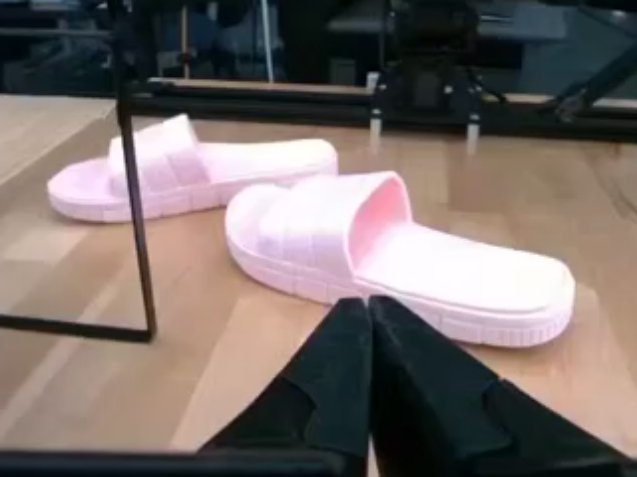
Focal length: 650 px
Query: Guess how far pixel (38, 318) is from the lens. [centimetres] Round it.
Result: Roughly 40 centimetres
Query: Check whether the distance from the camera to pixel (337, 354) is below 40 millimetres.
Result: No
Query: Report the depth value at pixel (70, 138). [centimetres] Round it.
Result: Roughly 26 centimetres
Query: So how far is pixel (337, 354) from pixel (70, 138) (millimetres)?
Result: Roughly 217 millimetres
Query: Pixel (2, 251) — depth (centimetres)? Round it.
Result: Roughly 47 centimetres
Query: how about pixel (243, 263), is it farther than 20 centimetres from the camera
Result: Yes
